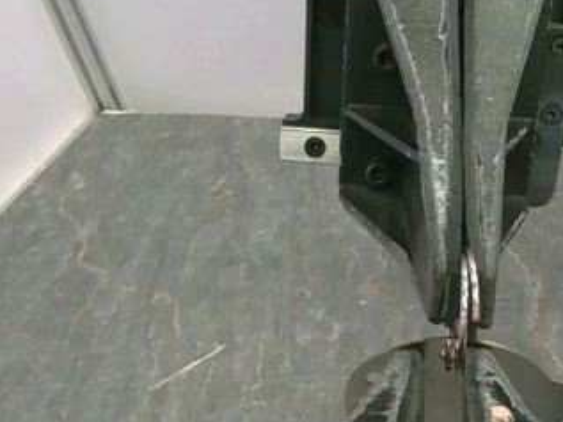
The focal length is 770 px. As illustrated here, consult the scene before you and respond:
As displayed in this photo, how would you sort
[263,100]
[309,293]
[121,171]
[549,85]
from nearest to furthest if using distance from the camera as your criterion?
[549,85] < [309,293] < [121,171] < [263,100]

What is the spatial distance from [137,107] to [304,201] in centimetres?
37.0

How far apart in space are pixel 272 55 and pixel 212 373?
446mm

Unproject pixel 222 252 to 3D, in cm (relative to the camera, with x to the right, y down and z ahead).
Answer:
(-5.2, 4.1, 76.6)

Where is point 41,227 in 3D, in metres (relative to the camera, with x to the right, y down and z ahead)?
(-0.240, 0.020, 0.866)

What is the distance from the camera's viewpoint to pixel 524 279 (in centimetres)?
64.1

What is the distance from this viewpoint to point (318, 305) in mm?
678

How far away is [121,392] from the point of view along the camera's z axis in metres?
0.655

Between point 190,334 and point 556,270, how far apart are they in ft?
1.058

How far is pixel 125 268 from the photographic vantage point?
30.72 inches

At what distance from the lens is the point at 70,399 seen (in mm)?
662

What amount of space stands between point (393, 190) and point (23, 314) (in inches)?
24.87

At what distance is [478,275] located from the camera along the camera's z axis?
0.457 ft

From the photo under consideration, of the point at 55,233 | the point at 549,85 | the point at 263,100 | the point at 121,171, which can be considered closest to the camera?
the point at 549,85

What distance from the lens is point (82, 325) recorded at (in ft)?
2.394

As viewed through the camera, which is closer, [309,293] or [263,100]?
[309,293]

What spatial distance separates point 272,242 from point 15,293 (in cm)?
24.5

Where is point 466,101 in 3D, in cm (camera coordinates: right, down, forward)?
(3.8, -2.2, 15.5)

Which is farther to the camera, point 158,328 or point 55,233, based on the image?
point 55,233

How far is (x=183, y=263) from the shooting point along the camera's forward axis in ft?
2.515

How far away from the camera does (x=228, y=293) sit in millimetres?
718

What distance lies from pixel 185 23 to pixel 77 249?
1.008 ft
